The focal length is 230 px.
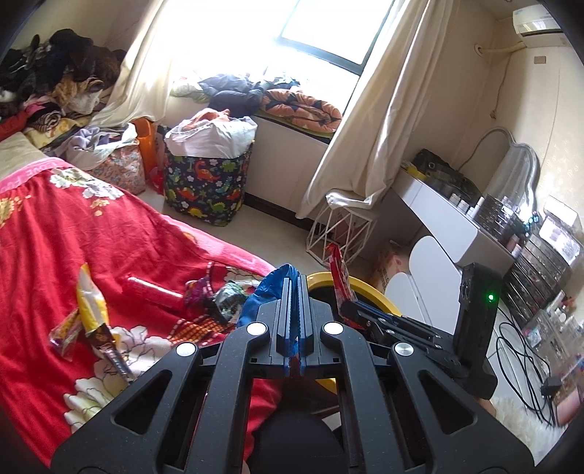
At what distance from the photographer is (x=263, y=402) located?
229mm

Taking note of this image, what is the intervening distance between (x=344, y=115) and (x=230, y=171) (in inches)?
28.32

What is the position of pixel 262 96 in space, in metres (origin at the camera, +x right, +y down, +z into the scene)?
(-0.191, -0.896, 1.288)

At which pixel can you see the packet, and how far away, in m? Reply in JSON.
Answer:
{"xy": [338, 272], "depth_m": 0.239}

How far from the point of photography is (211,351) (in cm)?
7.3

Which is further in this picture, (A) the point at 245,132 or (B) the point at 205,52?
(B) the point at 205,52

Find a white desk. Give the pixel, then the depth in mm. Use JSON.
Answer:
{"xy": [449, 222], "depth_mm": 675}

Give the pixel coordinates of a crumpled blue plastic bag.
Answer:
(264,295)

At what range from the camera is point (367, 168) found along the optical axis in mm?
1243

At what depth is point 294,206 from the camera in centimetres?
162.4

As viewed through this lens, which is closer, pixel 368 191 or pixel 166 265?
pixel 166 265

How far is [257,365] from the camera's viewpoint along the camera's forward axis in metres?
0.066

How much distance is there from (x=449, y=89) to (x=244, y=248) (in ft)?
5.724

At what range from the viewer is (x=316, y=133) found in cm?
136.3

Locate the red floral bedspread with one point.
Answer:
(73,237)

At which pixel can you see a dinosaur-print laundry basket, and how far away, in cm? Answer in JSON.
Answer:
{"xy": [206, 182], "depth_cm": 112.1}

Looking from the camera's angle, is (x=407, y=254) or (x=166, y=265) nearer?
(x=166, y=265)

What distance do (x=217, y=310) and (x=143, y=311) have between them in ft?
0.344

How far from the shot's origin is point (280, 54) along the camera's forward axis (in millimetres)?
1653

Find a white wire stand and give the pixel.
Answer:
(341, 233)

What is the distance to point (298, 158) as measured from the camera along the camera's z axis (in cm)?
144.3

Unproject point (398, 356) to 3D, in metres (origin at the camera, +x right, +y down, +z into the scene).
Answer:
(0.036, 0.042, 0.061)

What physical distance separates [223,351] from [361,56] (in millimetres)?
2381
